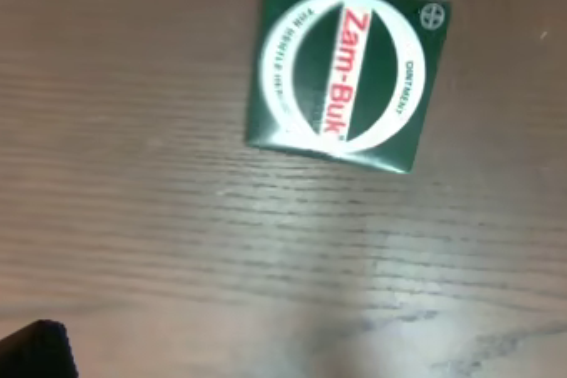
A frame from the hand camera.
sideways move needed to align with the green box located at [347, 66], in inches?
right: 0.4 in
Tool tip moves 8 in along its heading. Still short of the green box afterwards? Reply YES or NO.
NO
